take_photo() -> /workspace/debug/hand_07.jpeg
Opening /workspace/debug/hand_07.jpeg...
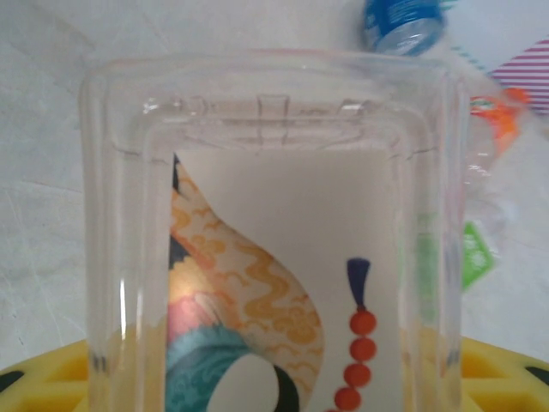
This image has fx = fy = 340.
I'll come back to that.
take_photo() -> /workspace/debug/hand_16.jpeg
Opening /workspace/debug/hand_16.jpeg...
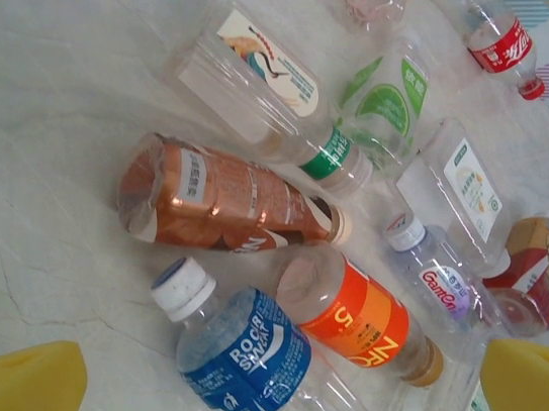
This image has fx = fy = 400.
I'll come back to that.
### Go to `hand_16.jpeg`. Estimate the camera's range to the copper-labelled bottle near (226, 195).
Looks like 20.7 centimetres.

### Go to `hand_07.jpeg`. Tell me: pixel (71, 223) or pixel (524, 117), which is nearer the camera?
Pixel (71, 223) is nearer.

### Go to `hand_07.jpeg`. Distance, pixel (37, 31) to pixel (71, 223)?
About 14.2 centimetres, straight-line.

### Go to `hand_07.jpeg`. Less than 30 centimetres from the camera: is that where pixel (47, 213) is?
yes

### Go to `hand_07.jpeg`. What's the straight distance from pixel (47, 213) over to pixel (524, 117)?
Estimated: 47.0 centimetres.

